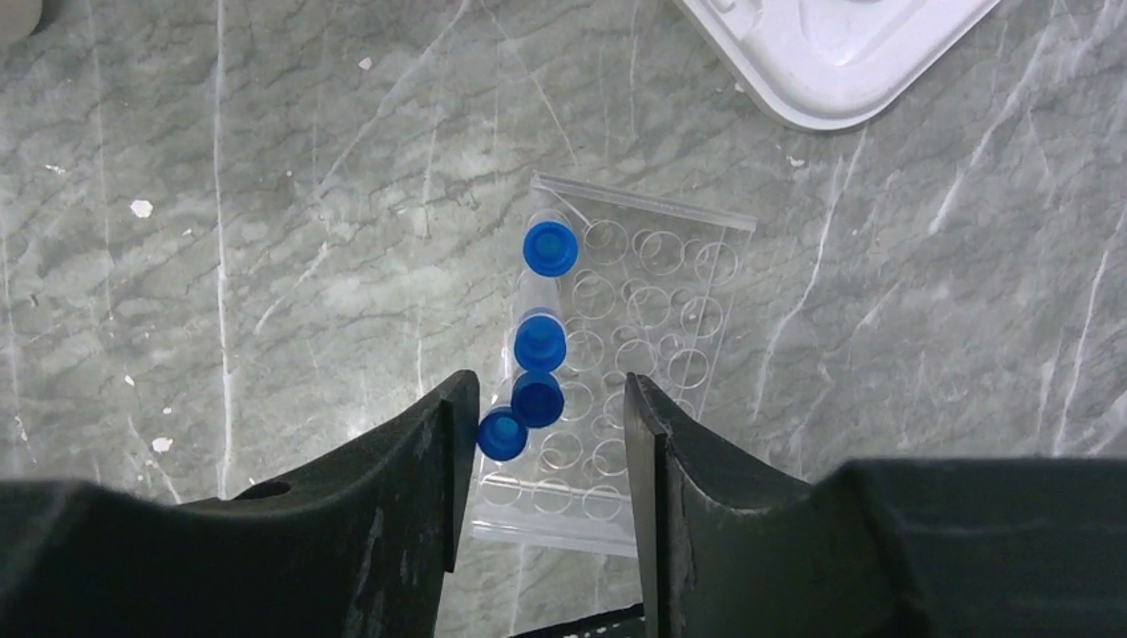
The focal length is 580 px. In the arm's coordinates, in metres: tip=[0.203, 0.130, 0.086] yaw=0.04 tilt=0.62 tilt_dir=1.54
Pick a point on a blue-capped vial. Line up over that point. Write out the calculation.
Blue-capped vial: at (537, 395)
Going straight down, the gripper lands at: (551, 388)
Offset right in the picture ≈ -0.004 m
Offset up in the picture ≈ 0.002 m
Picture right, in the arm's axes = (cos(yaw), sin(yaw)) = (cos(0.04), sin(0.04)) = (0.999, 0.040)
Picture up, in the arm's axes = (-sin(yaw), cos(yaw)) = (-0.040, 0.999)
Move = offset right × picture right + offset up × picture up = -0.004 × (0.999, 0.040) + 0.002 × (-0.040, 0.999) = (-0.004, 0.002) m
New position = tip + move = (0.203, 0.130) + (-0.004, 0.002) = (0.199, 0.132) m
Distance to move = √((-0.004)² + 0.002²) = 0.004 m
Already lined up (within 0.02 m)? 0.004 < 0.02, so yes
